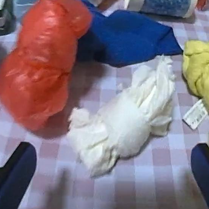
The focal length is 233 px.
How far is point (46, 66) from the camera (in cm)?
15.8
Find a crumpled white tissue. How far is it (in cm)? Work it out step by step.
Pixel: (124, 120)
Endpoints: (75, 151), (174, 86)
Span in the image = √((174 - 75)² + (151 - 86)²) = 118 px
True span ≈ 8.4 cm
Depth = focal length × true span / span in the image = 233 × 8.4 / 118 = 16.6 cm
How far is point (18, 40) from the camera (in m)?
0.161
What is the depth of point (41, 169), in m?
0.160
